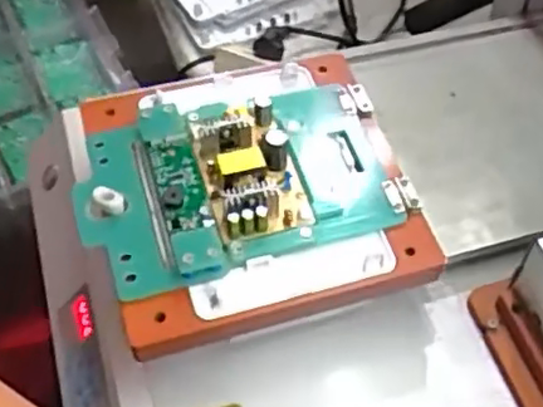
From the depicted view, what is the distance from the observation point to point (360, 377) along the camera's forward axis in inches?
19.35

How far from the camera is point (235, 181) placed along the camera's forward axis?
471mm

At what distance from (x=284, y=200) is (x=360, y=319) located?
10.3 cm

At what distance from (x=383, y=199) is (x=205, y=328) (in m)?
0.14

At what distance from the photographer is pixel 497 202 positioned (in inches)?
21.20

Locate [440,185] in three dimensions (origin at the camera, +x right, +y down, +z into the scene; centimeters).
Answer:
(12.5, -1.3, 55.8)

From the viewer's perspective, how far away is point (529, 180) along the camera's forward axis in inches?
21.22

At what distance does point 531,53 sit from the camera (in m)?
0.63

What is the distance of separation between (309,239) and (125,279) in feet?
0.38

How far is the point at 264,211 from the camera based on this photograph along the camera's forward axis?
1.509 ft

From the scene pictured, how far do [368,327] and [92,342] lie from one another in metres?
0.19

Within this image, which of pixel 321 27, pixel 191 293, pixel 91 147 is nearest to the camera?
pixel 191 293

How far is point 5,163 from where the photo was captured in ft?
2.83

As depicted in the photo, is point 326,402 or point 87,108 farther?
point 87,108

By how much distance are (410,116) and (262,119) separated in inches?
6.29

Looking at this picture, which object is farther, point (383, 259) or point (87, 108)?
point (87, 108)

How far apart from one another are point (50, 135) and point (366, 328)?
1.003ft

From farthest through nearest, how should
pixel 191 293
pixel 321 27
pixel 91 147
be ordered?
pixel 321 27
pixel 91 147
pixel 191 293

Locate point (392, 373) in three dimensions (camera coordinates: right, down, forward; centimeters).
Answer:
(7.9, 11.1, 49.0)

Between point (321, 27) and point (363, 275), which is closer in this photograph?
point (363, 275)

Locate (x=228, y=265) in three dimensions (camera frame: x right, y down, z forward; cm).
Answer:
(-2.6, 3.8, 46.0)

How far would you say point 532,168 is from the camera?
543 millimetres

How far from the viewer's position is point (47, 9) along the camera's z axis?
1005 millimetres
